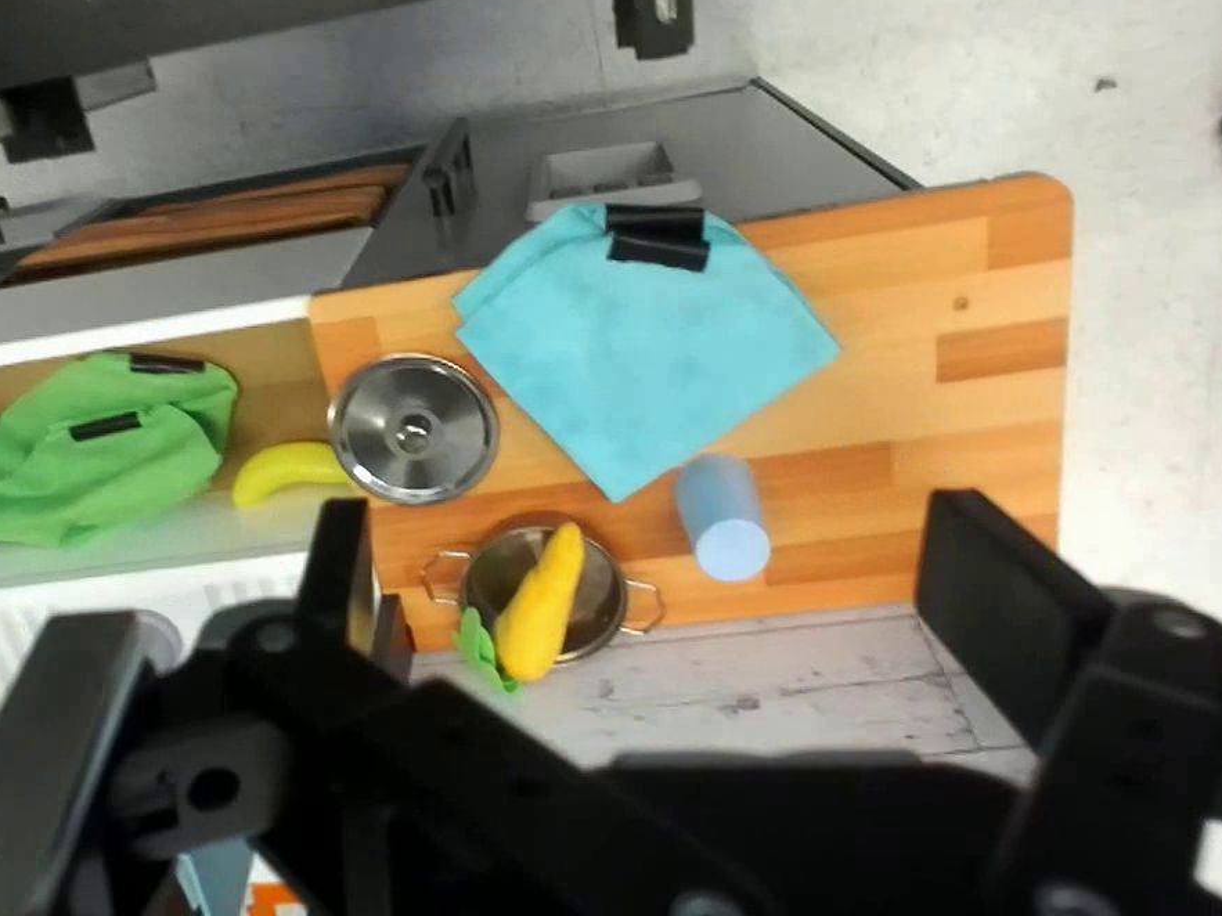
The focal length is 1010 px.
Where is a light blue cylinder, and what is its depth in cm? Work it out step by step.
Pixel: (716, 482)
Opposite edges: (706, 454), (738, 580)
Size in the image = sqrt((738 - 706)^2 + (580 - 454)^2) = 130 px
Real size ≈ 7.6 cm
Depth = focal length * real size / size in the image = 1010 * 7.6 / 130 = 59.0 cm
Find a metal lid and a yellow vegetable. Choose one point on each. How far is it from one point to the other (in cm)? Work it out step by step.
Metal lid: at (414, 419), depth ≈ 59.2 cm
Yellow vegetable: at (537, 616), depth ≈ 57.7 cm
Gap across the image ≈ 13.3 cm
Depth gap = 59.2 - 57.7 = 1.5 cm
Distance = sqrt(gap across the image^2 + depth gap^2) = sqrt(13.3^2 + 1.5^2) = 13.4 cm
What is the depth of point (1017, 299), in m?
0.541
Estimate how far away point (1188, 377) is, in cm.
116.2
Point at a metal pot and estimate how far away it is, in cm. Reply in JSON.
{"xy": [507, 558], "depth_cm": 61.3}
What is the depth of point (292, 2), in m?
0.373
